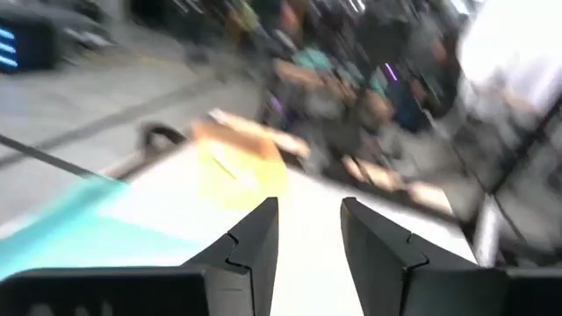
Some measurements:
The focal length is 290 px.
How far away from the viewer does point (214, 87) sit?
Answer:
12.1 ft
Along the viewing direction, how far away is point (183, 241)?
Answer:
1.4 ft
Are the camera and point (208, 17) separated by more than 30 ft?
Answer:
No
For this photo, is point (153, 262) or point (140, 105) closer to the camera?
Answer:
Point (153, 262)
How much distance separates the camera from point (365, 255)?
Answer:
0.3 ft
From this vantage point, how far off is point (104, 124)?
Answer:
7.4 ft
